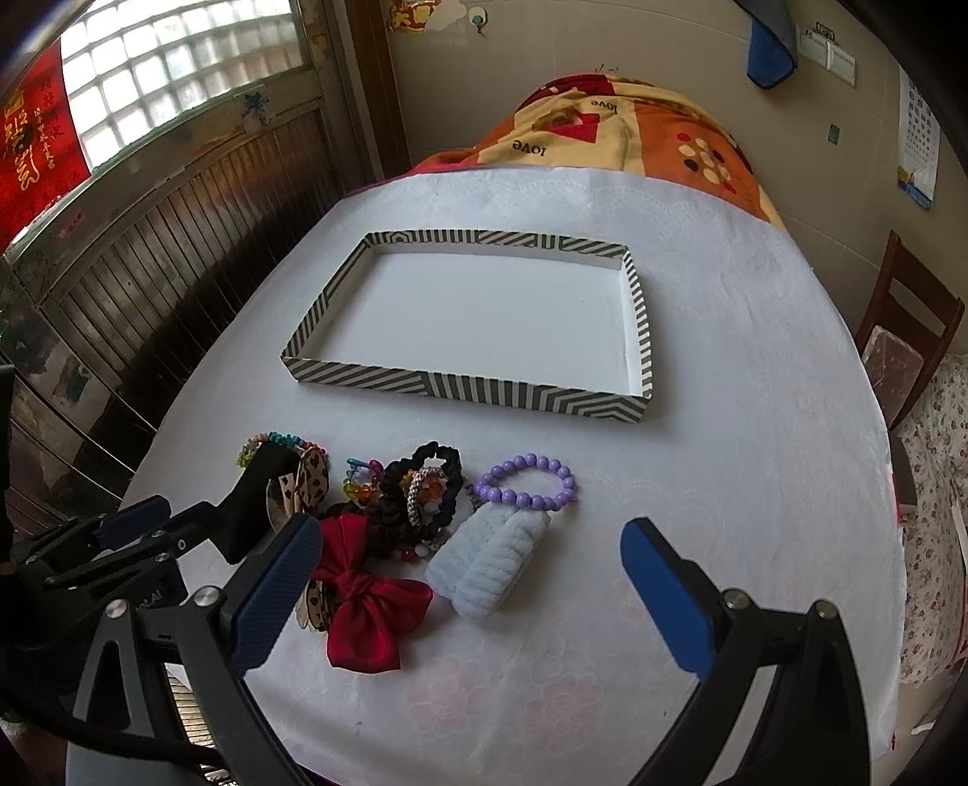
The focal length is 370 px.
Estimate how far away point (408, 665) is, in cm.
20.2
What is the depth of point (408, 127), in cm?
72.0
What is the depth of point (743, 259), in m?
0.38
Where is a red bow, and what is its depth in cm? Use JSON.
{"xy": [378, 609], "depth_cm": 20.3}
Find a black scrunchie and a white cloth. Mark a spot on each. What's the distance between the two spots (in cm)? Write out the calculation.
Black scrunchie: at (388, 511), depth ≈ 23.7 cm
White cloth: at (754, 459), depth ≈ 25.3 cm
Offset across the image ≈ 30.6 cm
Depth offset = 25.3 - 23.7 = 1.6 cm
Total distance = √(offset across the image² + depth offset²) = √(30.6² + 1.6²) = 30.6 cm
